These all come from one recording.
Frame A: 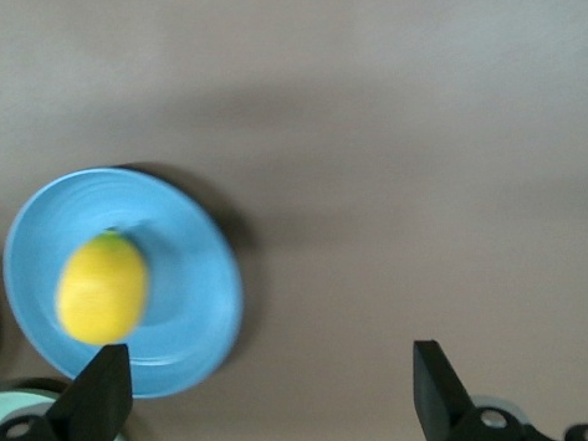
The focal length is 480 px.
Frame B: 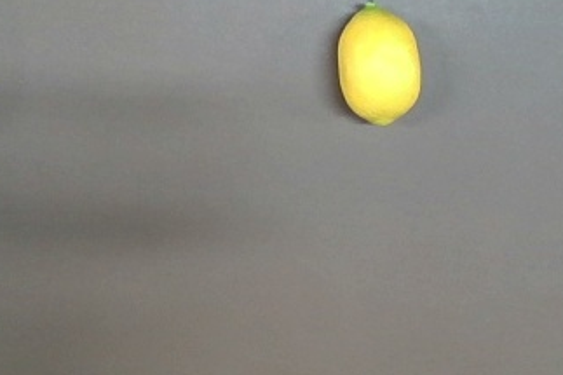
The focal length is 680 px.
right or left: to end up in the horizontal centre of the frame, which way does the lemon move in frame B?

Left

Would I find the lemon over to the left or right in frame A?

Left

